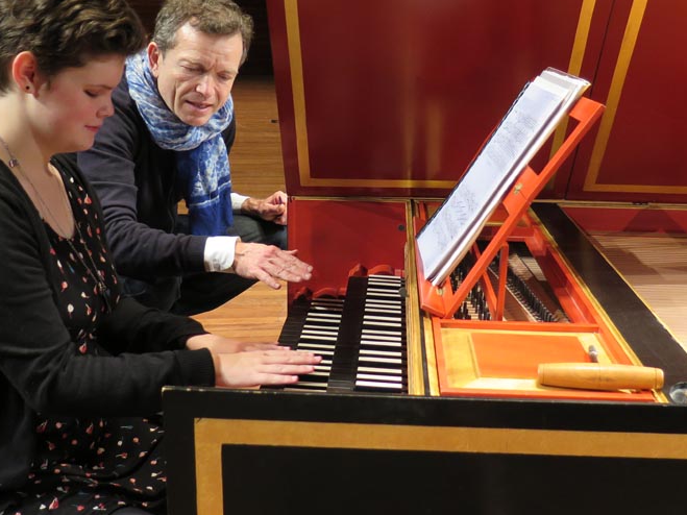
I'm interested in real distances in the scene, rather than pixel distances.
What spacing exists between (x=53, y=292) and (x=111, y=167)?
847 millimetres

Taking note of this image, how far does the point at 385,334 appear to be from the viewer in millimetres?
1697

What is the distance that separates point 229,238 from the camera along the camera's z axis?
2039mm

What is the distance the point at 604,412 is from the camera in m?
0.95

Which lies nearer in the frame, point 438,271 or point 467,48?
point 438,271

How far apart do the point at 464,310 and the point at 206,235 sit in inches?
38.5

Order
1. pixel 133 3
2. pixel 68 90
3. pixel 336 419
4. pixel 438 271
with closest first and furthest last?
pixel 336 419, pixel 68 90, pixel 438 271, pixel 133 3

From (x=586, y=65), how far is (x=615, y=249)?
533 mm

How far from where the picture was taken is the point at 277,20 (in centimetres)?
204

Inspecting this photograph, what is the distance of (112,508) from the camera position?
52.5 inches

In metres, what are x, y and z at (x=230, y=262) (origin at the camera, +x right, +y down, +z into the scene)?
(-0.29, 0.01, 2.02)

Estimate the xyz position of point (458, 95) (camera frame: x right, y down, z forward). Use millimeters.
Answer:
(332, -469, 2214)

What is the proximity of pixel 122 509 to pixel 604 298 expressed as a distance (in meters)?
1.03

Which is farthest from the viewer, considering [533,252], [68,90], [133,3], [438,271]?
[133,3]

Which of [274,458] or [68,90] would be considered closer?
[274,458]

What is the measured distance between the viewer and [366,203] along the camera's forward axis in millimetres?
2418

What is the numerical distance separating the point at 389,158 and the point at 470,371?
1.16m

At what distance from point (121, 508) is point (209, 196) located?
1.29 metres

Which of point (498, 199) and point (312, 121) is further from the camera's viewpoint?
point (312, 121)

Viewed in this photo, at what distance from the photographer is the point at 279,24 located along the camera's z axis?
6.70 feet

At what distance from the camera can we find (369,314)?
1.83 metres

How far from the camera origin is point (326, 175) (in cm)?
241

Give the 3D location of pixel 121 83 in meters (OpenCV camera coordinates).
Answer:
(-0.63, -0.49, 2.19)
